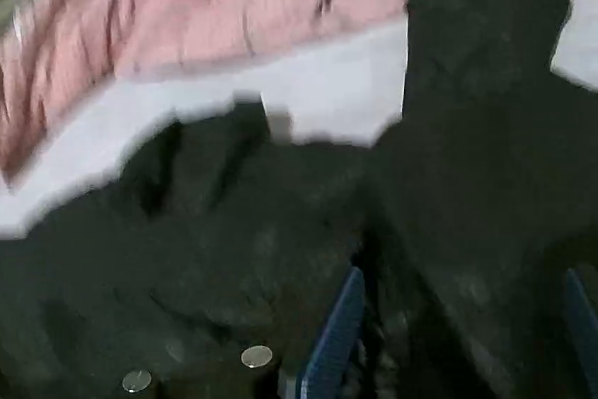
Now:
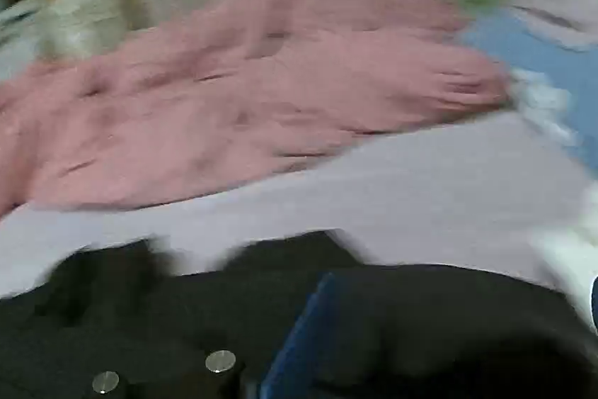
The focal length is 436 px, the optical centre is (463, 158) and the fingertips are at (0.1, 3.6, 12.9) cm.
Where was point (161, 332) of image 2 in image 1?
[252, 226]
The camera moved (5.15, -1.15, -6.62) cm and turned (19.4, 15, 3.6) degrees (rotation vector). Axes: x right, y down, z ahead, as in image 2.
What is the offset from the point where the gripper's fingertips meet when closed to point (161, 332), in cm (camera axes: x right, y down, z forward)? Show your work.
Same point in image 1: (252, 226)
Lens distortion: too large to triangulate
Depth ≈ 22.9 cm
Right of the camera ≈ -20.9 cm
Down from the camera ≈ 12.0 cm
Offset = (right, down, depth) - fingertips = (-20.9, 12.0, 22.9) - (0.1, 3.6, 12.9) = (-21.0, 8.4, 10.0) cm
Between the fingers? no
